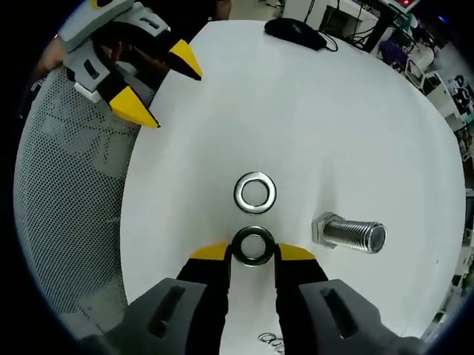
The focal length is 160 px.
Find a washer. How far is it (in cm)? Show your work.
Pixel: (264, 179)
Edge pixels: (255, 172), (255, 214)
Apparent size = 214 - 172 = 42 px
True size ≈ 3.6 cm
Distance from the camera = focal length * true size / apparent size = 160 * 3.6 / 42 = 13.7 cm
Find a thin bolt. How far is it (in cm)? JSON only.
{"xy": [366, 237], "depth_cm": 6.3}
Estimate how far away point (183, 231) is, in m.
0.13
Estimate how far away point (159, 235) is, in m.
0.12
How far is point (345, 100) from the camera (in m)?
0.16
